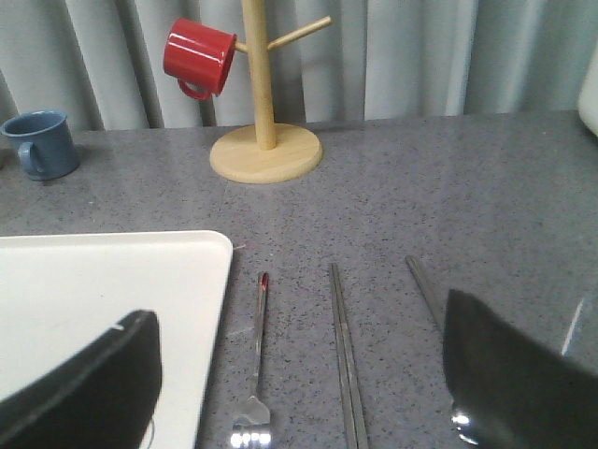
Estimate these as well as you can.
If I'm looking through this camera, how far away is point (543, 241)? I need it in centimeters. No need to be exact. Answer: The camera is 44 cm from point (543, 241).
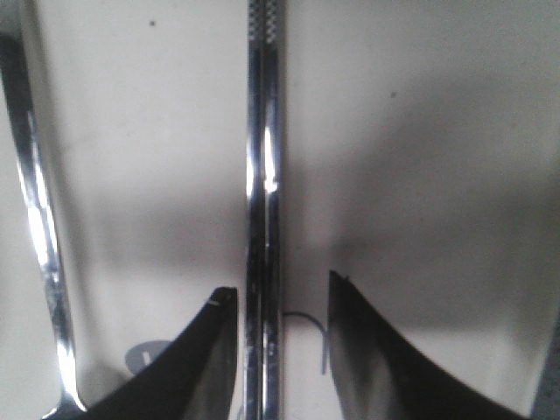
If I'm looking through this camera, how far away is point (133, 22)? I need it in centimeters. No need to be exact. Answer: The camera is 11 cm from point (133, 22).
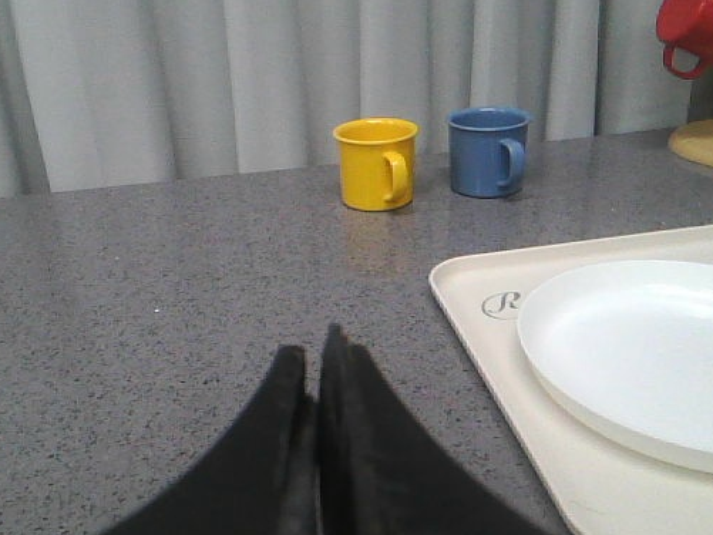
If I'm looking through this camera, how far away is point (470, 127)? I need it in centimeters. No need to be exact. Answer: The camera is 67 cm from point (470, 127).
